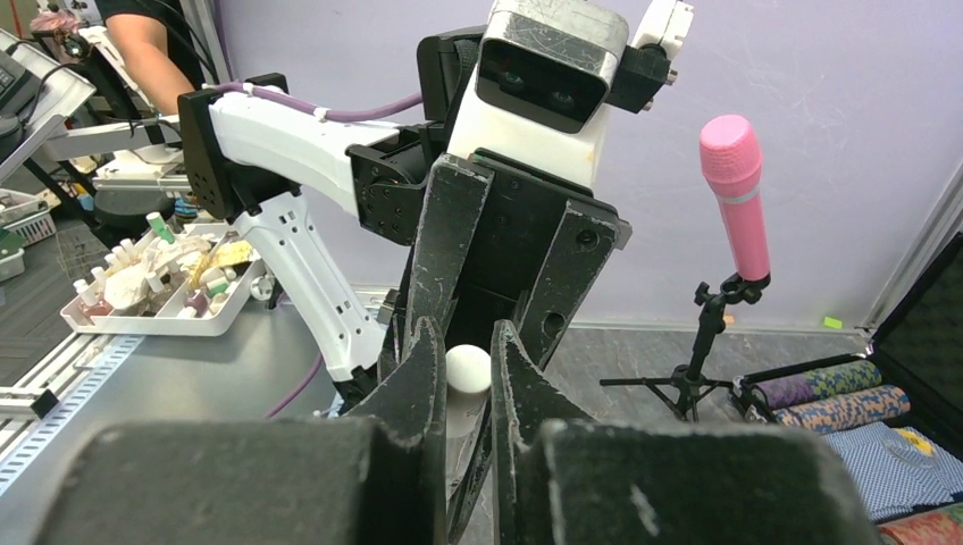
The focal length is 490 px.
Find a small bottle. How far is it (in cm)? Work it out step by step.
Location: (94, 307)
Edge pixels: (75, 288), (100, 314)
Size in the image = sqrt((100 - 75)**2 + (314 - 288)**2) = 36 px
True size ~ 5.8 cm
Depth = focal length * true size / size in the image = 490 * 5.8 / 36 = 78.9 cm
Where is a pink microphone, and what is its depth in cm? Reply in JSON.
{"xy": [730, 153], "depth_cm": 37.4}
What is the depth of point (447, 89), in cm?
25.6
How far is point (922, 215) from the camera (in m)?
0.707
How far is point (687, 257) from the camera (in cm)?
78.1
